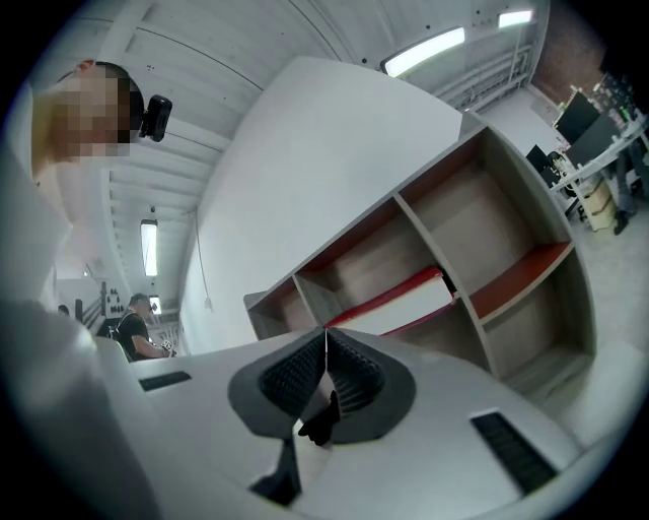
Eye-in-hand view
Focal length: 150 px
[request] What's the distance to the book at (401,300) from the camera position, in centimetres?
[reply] 22.6 centimetres
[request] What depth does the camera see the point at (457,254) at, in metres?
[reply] 0.297 metres
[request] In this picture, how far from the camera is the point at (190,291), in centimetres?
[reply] 176.3 centimetres
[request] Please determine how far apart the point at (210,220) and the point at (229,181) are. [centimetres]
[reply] 47.0 centimetres
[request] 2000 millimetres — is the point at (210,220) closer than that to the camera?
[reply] yes
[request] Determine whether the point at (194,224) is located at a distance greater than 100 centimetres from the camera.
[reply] yes
